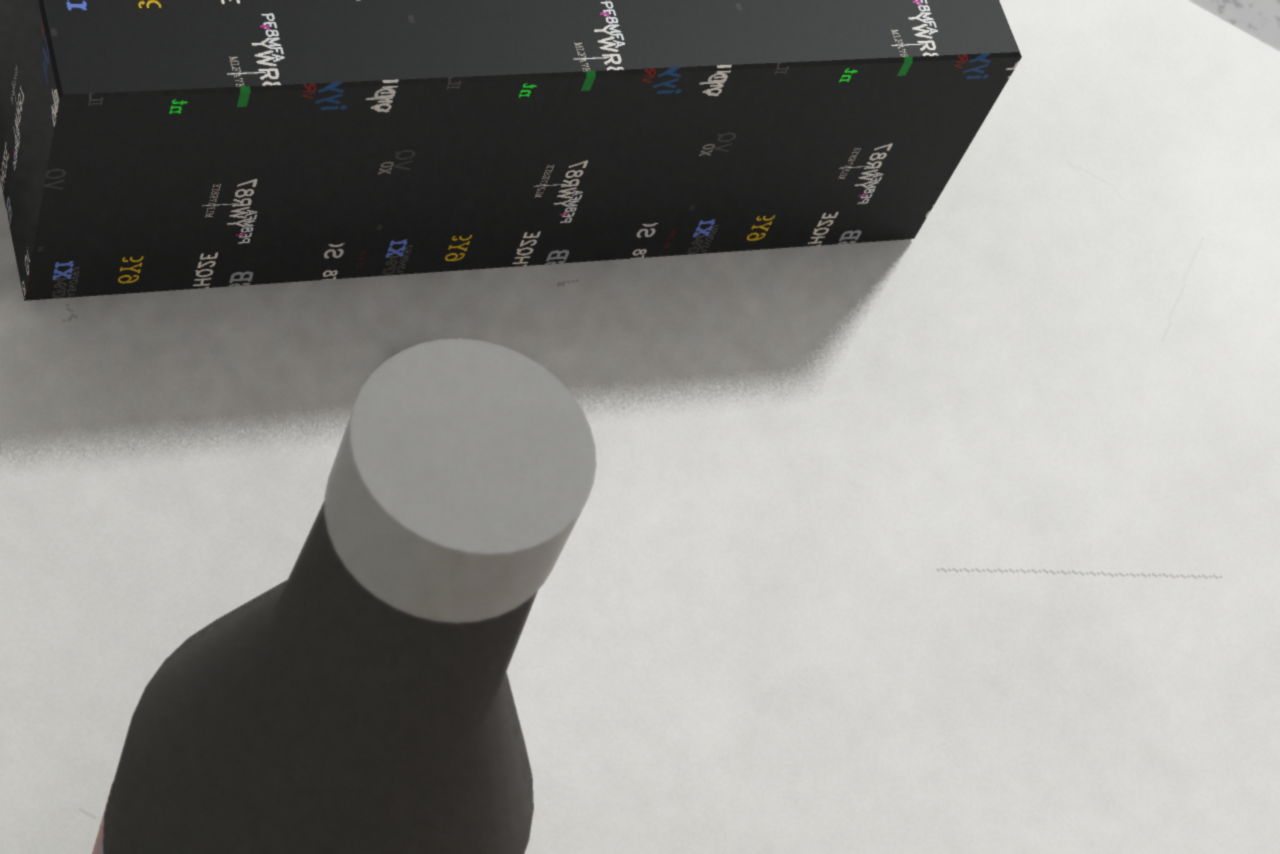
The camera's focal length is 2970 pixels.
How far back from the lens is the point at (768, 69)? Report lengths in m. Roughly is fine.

0.62 m

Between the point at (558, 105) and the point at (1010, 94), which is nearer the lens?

The point at (558, 105)

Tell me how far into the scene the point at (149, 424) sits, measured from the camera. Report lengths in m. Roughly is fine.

0.61 m

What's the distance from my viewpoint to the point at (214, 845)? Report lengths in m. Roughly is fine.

0.40 m

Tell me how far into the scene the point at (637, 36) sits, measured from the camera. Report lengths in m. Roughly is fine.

0.61 m

